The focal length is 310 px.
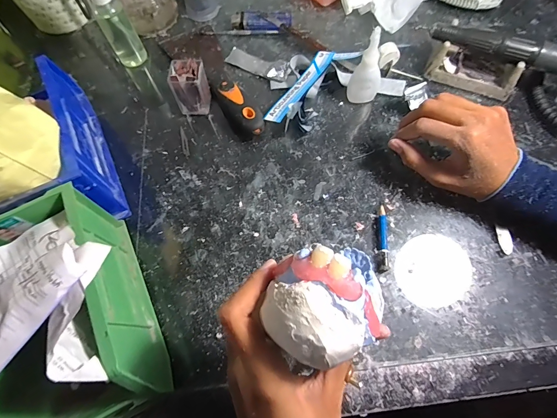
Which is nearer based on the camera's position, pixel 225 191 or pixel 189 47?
pixel 225 191

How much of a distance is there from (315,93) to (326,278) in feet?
0.908

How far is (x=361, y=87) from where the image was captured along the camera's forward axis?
35.1 cm

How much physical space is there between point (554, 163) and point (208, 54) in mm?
425

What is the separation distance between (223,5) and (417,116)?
0.332 meters

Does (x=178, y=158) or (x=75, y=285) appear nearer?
(x=75, y=285)

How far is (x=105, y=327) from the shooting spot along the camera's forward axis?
0.205 metres

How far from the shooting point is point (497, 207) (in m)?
0.307

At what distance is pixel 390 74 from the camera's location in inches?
15.09

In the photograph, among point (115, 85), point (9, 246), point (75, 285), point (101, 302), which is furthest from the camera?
point (115, 85)

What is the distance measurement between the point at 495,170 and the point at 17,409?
413 mm

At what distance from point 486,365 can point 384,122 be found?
259 millimetres

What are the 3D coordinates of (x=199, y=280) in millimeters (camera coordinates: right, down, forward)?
(-76, 68, 302)

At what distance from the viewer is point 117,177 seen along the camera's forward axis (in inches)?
13.53

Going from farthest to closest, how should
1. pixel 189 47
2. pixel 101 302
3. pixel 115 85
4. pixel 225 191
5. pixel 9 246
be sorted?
pixel 115 85, pixel 189 47, pixel 225 191, pixel 9 246, pixel 101 302

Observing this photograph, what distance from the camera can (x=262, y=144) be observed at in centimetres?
35.7

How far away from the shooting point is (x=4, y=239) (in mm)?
257

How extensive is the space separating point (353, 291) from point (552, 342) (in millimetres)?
240

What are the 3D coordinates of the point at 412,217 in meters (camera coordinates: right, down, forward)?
(0.136, 0.009, 0.315)

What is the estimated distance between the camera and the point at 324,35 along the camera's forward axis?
42.3 centimetres

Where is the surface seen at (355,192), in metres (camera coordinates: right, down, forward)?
(0.081, -0.018, 0.329)

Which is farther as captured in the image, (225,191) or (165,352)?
(225,191)

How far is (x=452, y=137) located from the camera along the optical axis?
0.856 feet
